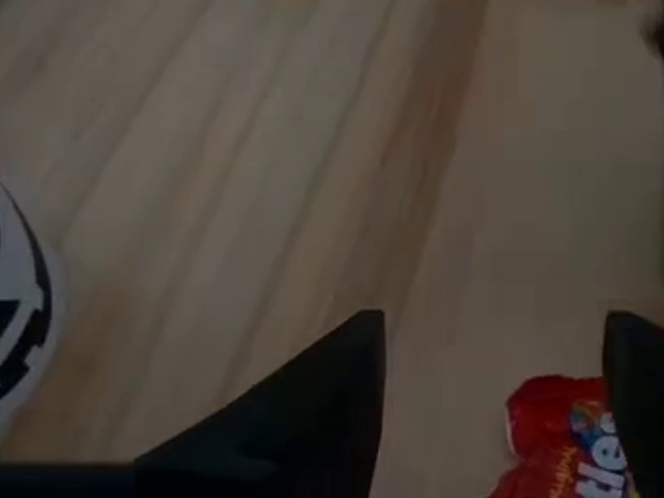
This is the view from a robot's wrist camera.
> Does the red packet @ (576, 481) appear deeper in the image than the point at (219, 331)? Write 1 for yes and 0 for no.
0
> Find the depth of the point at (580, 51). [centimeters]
roughly 26.8 cm
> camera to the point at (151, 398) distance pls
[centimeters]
roughly 22.4 cm
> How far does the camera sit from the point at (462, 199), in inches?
roughly 9.4 in
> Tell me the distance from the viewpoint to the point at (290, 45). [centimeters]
roughly 30.6 cm
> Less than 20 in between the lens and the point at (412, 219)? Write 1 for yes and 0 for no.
1
